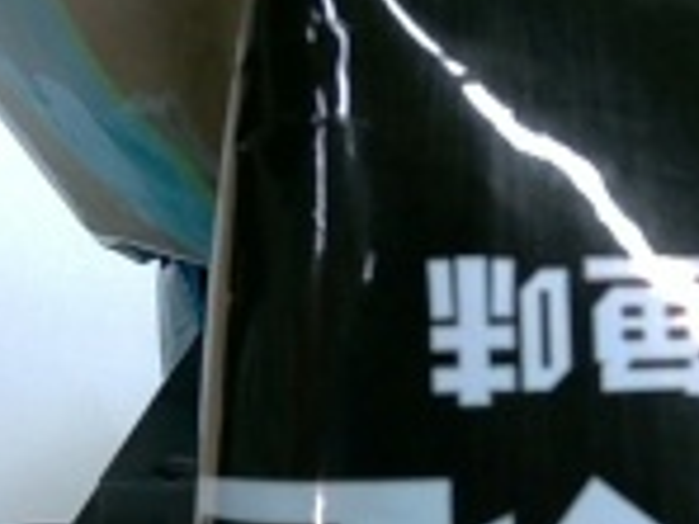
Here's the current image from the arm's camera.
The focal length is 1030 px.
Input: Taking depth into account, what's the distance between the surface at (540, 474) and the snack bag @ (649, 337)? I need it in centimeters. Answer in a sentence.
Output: The real-world distance between the surface at (540, 474) and the snack bag @ (649, 337) is approximately 1.0 cm.
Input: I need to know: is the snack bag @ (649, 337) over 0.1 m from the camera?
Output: no
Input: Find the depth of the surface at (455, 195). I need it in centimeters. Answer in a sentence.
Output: The surface at (455, 195) is at a depth of 6.0 cm.
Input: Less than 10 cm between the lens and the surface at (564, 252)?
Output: yes
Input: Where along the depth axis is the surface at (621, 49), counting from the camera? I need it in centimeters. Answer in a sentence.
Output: The surface at (621, 49) has a depth from the camera of 6.1 cm.
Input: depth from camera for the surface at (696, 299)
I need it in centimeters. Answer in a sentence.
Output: Measured from the camera, the surface at (696, 299) is 5.9 cm away.
